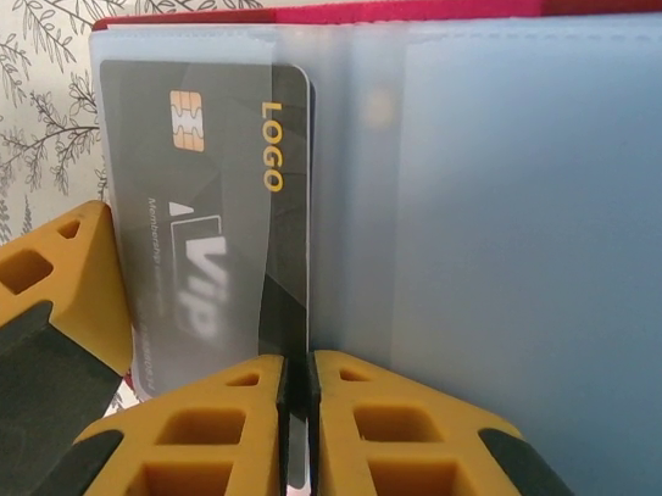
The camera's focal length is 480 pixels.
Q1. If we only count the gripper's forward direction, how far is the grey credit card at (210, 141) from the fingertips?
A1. 1.9 centimetres

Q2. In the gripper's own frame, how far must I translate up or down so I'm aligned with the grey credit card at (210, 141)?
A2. 4.2 centimetres up

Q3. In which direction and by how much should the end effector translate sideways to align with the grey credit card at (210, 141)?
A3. 1.7 centimetres left

